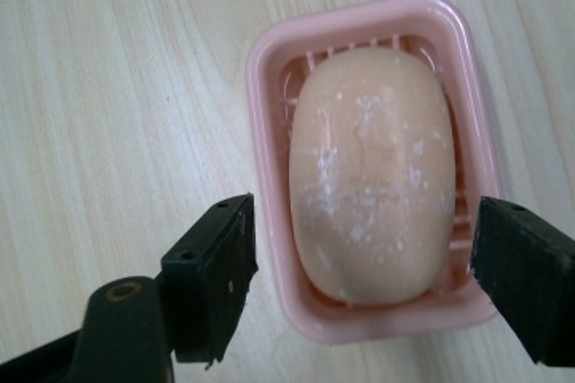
The physical width of the soap bar at (371, 168) comes out to 57mm.
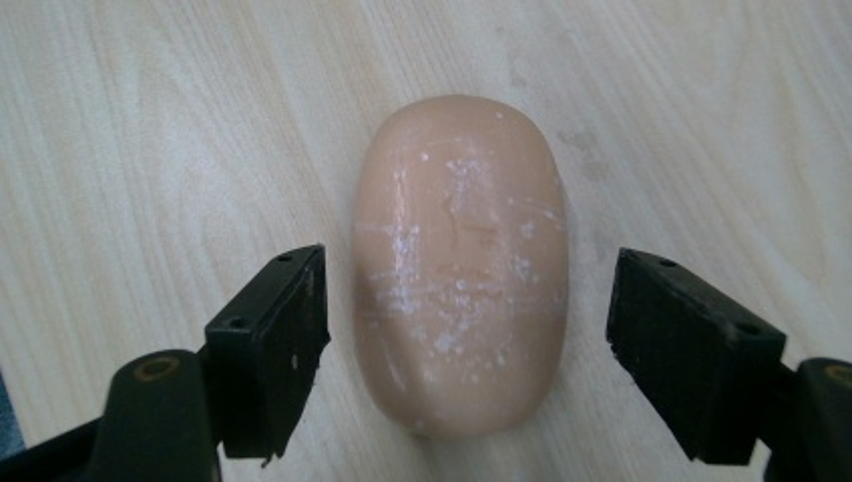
The physical width of the peach oval soap bar at (459, 244) comes out to 54mm.
